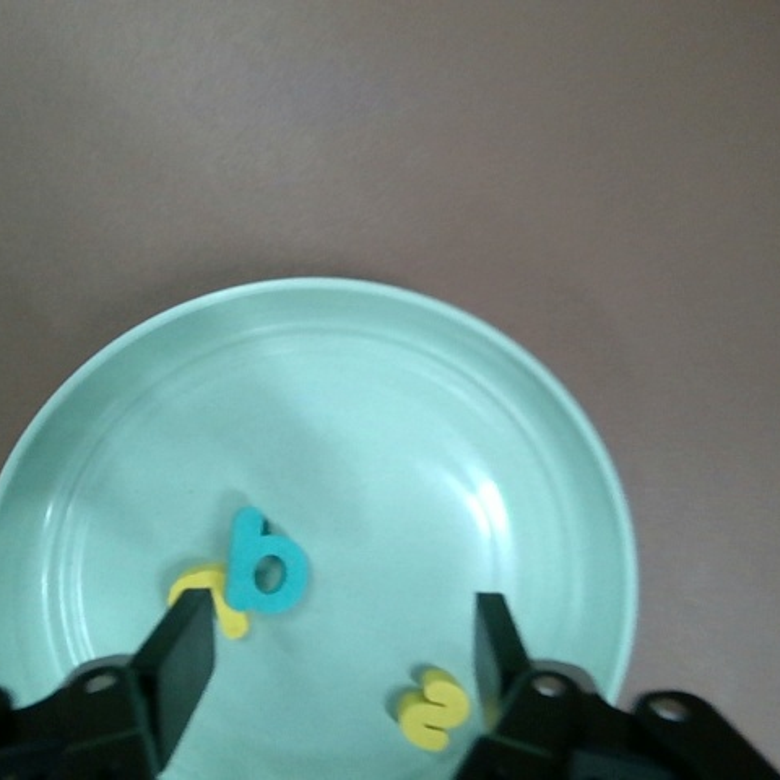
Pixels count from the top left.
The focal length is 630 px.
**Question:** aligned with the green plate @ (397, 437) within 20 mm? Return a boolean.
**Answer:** false

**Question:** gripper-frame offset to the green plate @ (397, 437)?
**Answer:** 14 mm to the right, then 39 mm up, then 49 mm forward

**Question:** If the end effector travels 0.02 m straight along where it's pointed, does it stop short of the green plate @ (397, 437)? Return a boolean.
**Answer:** true

